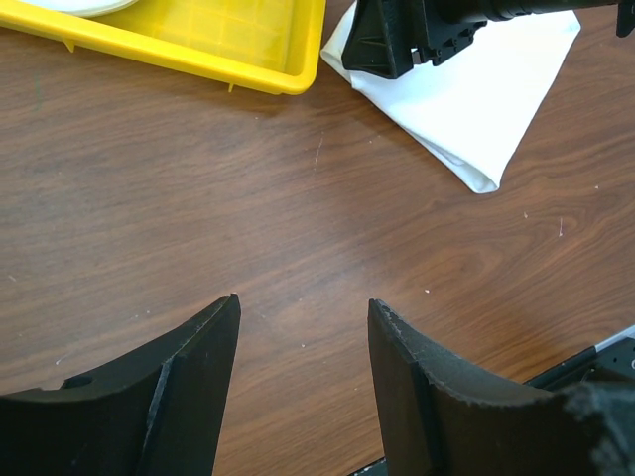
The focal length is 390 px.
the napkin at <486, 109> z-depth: 44.1 cm
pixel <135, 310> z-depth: 33.7 cm
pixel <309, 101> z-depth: 37.9 cm
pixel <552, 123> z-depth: 48.2 cm
